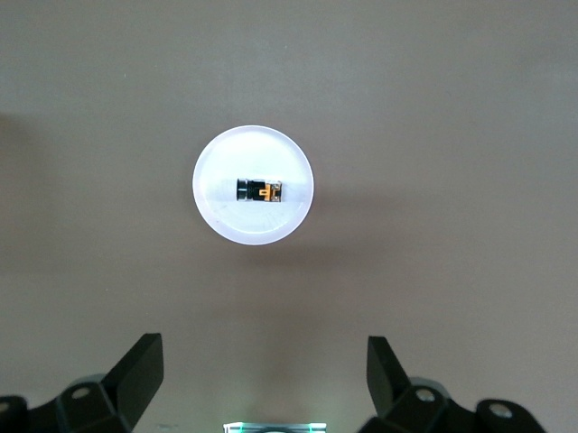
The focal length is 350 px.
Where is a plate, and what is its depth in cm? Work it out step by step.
Pixel: (254, 226)
Opposite edges: (210, 142), (296, 228)
Apparent span = sqrt((296 - 210)^2 + (228 - 142)^2) = 122 px
Real span ≈ 18.5 cm
Distance from the camera = focal length * real span / apparent span = 350 * 18.5 / 122 = 53.1 cm
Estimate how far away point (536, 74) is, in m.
0.517
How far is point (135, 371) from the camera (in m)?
0.123
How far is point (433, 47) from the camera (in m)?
0.507
